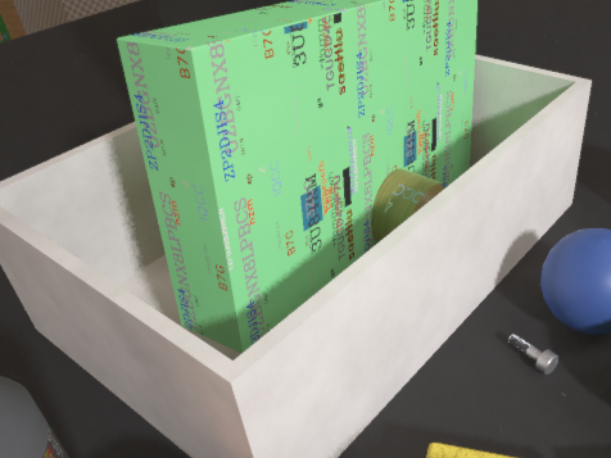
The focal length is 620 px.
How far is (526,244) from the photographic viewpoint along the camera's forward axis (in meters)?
0.493

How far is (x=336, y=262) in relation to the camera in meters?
0.439

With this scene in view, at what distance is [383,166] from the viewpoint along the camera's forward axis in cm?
45.6

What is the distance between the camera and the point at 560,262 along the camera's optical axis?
39.6 centimetres

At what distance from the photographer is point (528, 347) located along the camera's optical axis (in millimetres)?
404

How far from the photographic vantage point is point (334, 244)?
43.1 cm

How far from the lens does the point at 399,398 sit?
15.73 inches

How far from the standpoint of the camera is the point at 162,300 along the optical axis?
507 millimetres

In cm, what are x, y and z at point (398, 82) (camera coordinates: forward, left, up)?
(44.5, -6.8, 10.5)

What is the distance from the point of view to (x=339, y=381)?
0.343 m
